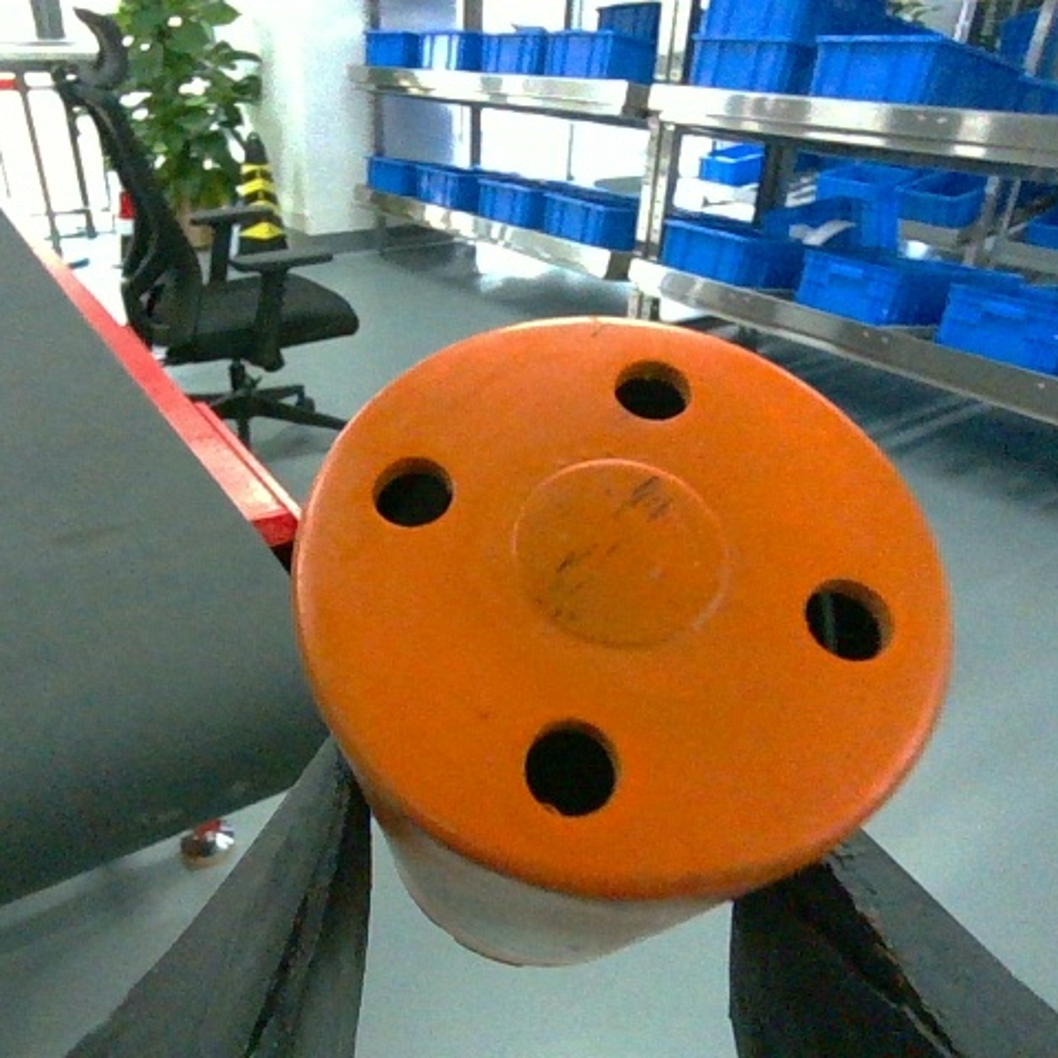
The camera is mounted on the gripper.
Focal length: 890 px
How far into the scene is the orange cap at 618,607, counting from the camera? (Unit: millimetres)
62 mm
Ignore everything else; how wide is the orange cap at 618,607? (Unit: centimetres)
4.7 cm
